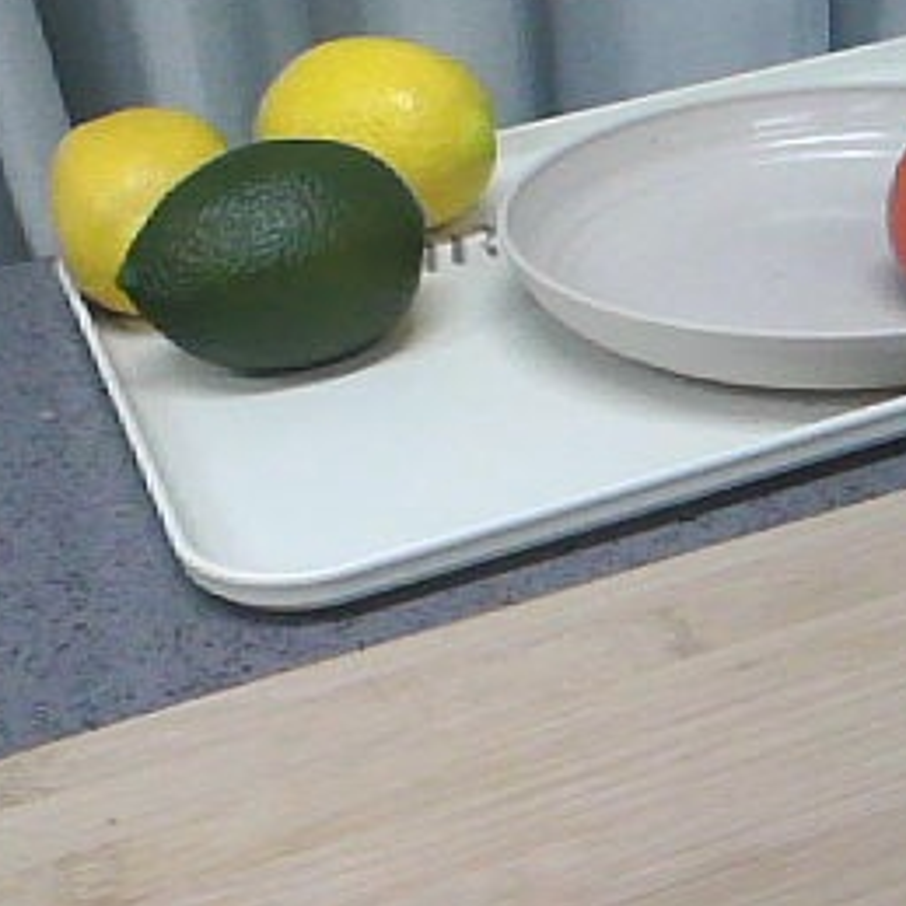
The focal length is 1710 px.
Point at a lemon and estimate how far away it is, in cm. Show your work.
Position in the image: (393, 99)
Edge pixels: (292, 63), (491, 167)
Apparent span = √((491 − 292)² + (167 − 63)²) = 225 px
True span ≈ 7.3 cm
Depth = focal length × true span ÷ apparent span = 1710 × 7.3 ÷ 225 = 55.5 cm
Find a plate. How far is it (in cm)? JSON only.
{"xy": [704, 239], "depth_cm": 54.4}
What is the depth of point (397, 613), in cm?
38.9
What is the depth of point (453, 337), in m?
0.513
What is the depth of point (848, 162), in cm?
58.3
